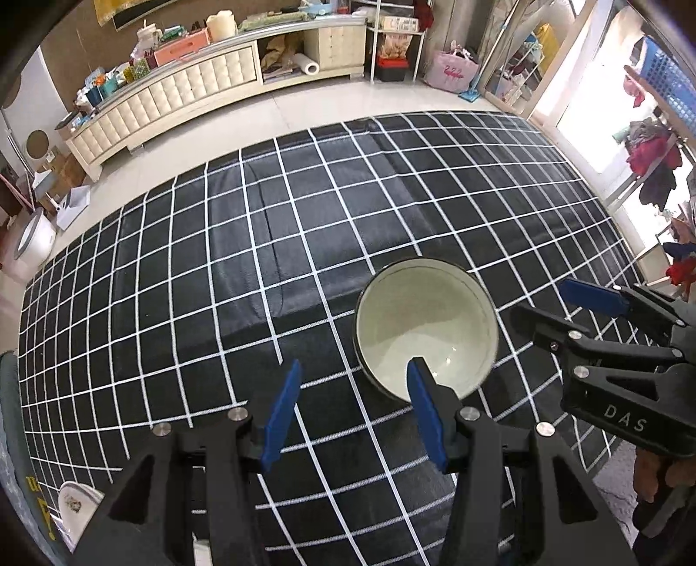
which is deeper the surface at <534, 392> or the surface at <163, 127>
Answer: The surface at <163, 127>.
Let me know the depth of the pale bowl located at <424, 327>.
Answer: 21.2 cm.
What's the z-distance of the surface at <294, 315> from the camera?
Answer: 22.0 cm.
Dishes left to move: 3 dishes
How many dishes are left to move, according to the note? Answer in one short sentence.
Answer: There are 3 dishes left to move.
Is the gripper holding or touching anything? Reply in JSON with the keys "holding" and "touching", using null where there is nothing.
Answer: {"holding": null, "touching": null}
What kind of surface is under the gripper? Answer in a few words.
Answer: A black surface with white grid lines
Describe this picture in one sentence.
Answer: Dark gripper jaws with blue tips reach over a table with a black and white grid cover and a pale round bowl on it, in a cluttered room with a long cream cabinet at the back.
